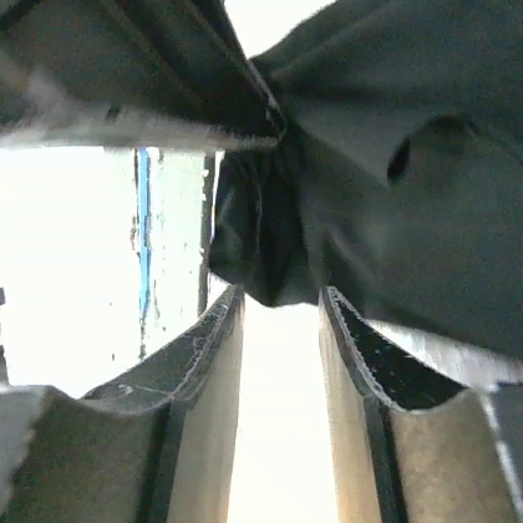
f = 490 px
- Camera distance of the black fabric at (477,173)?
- In this image, the depth of the black fabric at (477,173) is roughly 123 mm.
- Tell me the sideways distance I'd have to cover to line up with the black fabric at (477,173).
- Laterally, the black fabric at (477,173) lies away from the gripper tips by 50 mm to the right.
